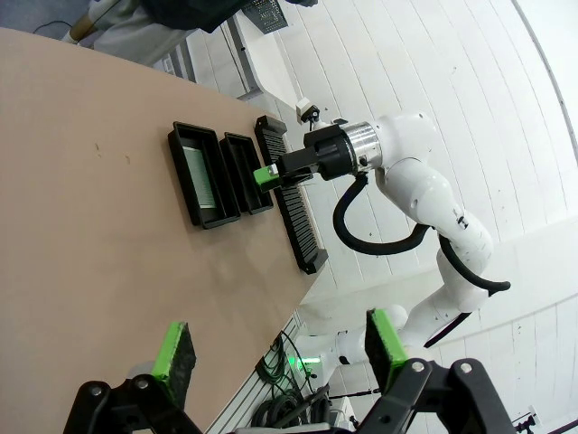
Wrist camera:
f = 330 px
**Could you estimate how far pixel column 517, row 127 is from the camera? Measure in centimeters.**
Approximately 165.9 centimeters

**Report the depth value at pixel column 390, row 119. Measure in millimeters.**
Approximately 533 millimeters

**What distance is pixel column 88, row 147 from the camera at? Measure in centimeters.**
Approximately 35.9 centimeters

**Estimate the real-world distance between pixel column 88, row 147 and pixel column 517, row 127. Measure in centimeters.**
Approximately 219.9 centimeters

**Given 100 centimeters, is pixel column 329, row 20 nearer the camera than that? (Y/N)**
N

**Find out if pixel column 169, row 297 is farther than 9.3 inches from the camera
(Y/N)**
Y

